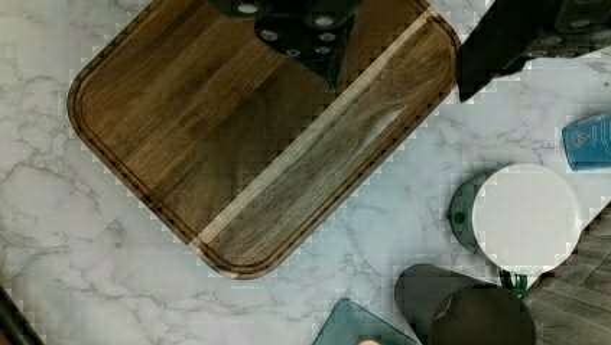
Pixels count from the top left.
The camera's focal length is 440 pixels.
Depth reading at the cutting board seen at (x=246, y=136) (cm)?
51 cm
Depth reading at the spot at (x=94, y=313) (cm)?
52 cm
Depth reading at the spot at (x=582, y=98) (cm)?
54 cm
Depth reading at the spot at (x=530, y=233) (cm)?
45 cm
Depth reading at the spot at (x=244, y=84) (cm)?
52 cm
